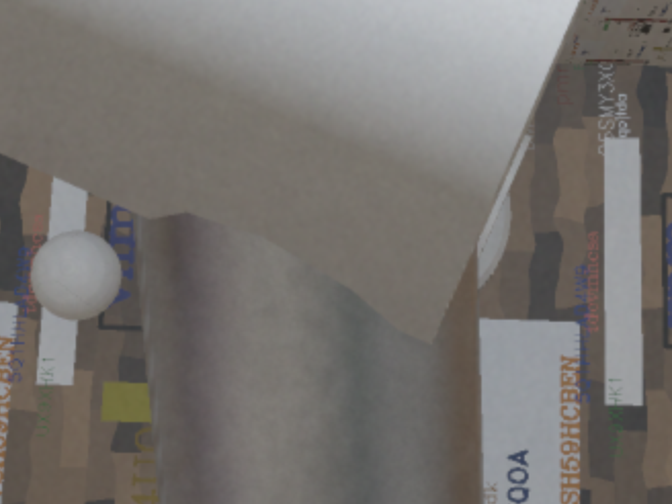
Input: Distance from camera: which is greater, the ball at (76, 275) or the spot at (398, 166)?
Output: ball at (76, 275)
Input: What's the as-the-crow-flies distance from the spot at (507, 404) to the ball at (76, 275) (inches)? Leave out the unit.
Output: 11.1
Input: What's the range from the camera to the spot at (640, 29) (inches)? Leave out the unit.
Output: 36.7
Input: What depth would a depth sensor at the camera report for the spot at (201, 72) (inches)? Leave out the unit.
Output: 11.8
